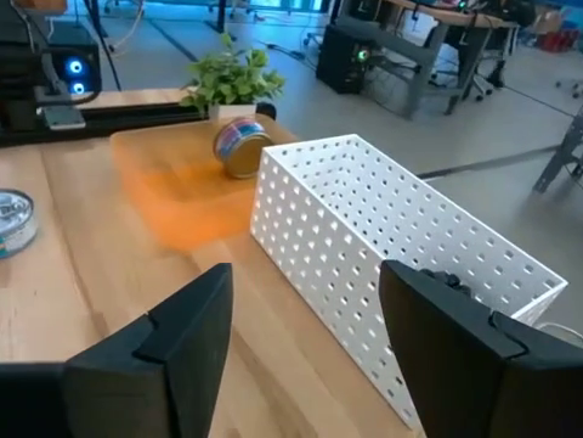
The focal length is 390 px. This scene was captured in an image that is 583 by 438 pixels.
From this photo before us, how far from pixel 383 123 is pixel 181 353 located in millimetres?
3243

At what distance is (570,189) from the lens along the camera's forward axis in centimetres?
280.1

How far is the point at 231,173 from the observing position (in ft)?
1.914

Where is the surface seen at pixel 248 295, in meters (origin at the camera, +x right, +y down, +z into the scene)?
(-0.047, 0.081, 0.425)

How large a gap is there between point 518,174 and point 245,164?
2802 millimetres

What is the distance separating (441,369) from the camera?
3.02 inches

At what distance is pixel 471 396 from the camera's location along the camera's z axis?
0.068m

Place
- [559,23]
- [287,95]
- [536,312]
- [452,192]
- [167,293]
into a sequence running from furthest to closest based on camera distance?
1. [559,23]
2. [287,95]
3. [452,192]
4. [167,293]
5. [536,312]

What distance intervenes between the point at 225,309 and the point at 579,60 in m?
6.686

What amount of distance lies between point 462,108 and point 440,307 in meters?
4.156

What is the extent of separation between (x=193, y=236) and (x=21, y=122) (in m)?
0.332

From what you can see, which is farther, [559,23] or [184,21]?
[559,23]

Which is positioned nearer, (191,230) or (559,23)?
(191,230)

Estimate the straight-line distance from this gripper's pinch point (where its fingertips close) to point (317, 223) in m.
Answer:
0.271

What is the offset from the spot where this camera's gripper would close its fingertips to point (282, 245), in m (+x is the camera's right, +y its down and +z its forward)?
(-0.017, 0.012, 0.333)

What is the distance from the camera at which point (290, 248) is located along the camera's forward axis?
42.9 centimetres

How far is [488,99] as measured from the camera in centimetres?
419.1

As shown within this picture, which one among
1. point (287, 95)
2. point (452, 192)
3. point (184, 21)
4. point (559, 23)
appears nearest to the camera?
point (452, 192)

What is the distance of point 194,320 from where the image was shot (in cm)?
7.1

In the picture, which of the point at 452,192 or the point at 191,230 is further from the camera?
the point at 452,192

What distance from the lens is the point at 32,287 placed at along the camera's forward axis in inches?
14.79

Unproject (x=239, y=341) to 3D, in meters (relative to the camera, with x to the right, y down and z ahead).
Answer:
(-0.050, 0.116, 0.377)

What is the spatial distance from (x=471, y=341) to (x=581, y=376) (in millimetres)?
20

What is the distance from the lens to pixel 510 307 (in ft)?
1.264

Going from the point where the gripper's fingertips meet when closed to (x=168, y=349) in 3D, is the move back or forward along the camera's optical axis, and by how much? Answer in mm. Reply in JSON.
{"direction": "back", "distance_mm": 48}

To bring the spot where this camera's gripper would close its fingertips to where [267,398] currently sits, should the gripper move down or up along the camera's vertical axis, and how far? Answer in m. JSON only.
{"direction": "down", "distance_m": 0.136}

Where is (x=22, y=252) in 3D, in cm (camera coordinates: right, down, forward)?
(-28.7, 3.6, 40.8)
